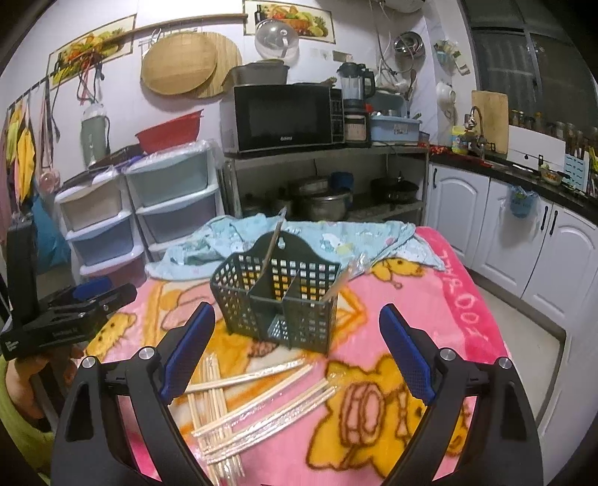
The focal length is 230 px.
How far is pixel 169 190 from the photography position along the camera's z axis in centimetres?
72.6

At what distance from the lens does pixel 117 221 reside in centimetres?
66.9

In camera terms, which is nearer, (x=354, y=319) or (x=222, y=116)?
(x=354, y=319)

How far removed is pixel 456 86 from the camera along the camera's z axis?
1.15 m

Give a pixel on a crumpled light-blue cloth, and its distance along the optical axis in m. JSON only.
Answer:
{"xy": [321, 233], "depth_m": 0.600}

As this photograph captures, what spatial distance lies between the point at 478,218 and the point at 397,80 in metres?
1.17

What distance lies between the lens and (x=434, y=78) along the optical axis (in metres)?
1.10

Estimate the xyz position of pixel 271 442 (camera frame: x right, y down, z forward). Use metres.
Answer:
(-0.030, 0.233, 0.197)

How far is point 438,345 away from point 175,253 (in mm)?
657

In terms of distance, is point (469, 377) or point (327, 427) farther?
point (327, 427)

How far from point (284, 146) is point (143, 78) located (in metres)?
0.80

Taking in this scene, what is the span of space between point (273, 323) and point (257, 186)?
98.0cm

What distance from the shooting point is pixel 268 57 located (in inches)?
36.08

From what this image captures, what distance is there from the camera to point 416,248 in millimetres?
550

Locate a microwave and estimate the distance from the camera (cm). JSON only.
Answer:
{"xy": [284, 116], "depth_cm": 76.4}

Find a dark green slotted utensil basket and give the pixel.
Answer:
(284, 295)

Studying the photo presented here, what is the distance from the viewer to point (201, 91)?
33.71 inches

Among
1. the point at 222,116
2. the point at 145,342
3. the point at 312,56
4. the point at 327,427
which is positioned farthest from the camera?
the point at 312,56

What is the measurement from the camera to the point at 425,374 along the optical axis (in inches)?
2.49

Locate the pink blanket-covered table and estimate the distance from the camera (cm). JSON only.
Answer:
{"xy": [441, 310], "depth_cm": 35.3}

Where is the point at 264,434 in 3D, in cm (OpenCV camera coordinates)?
(-3.9, 22.6, 20.3)
